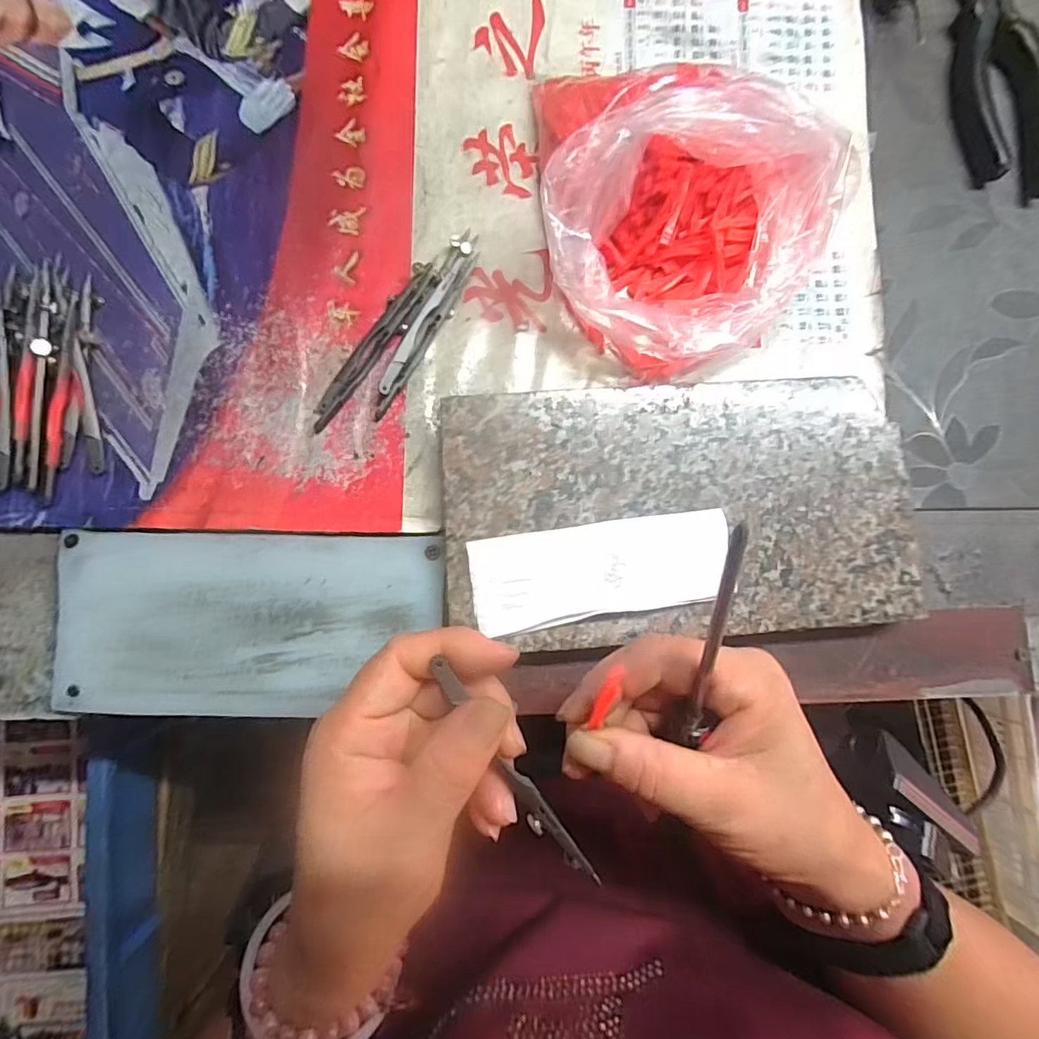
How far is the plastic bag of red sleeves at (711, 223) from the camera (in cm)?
26.8
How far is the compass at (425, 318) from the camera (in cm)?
28.9
